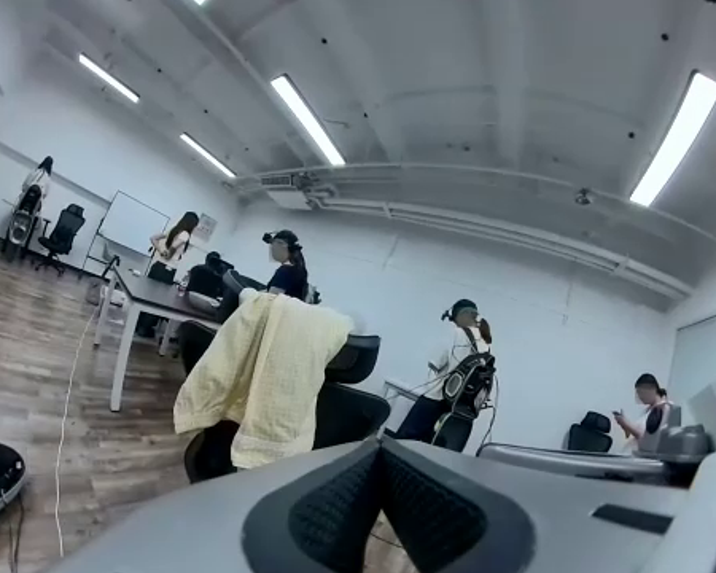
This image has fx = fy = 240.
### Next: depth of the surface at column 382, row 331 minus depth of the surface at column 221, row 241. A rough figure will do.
Roughly -223 cm

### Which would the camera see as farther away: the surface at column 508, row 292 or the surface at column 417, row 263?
The surface at column 417, row 263

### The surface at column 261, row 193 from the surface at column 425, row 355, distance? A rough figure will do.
Roughly 466 cm

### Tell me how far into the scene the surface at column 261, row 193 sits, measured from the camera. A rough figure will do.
Roughly 500 cm

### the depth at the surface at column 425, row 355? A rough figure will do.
Roughly 266 cm

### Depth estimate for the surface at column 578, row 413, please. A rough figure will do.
Roughly 171 cm

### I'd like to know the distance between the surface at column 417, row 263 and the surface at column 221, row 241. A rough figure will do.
Roughly 447 cm

